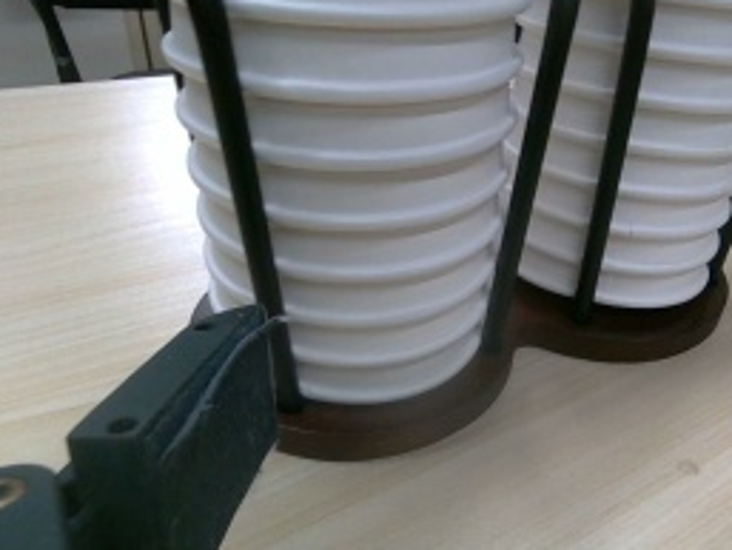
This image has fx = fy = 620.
<question>Which object has the greater depth, the point at (448, 112) or the point at (326, 431)?</question>
<answer>point at (326, 431)</answer>
<question>Quick one: depth of the point at (24, 9)? Use cm. Just the number.</question>
<answer>136.2</answer>
<question>Along the viewing direction, how far away is the point at (229, 423)? Use cm. Just the number.</question>
<answer>8.5</answer>
<question>Please verify whether the lens is less than 24 cm from the point at (499, 408).</question>
<answer>Yes.</answer>
<question>The point at (497, 460) is how far from the camera? Use cm. Just the number.</question>
<answer>17.2</answer>
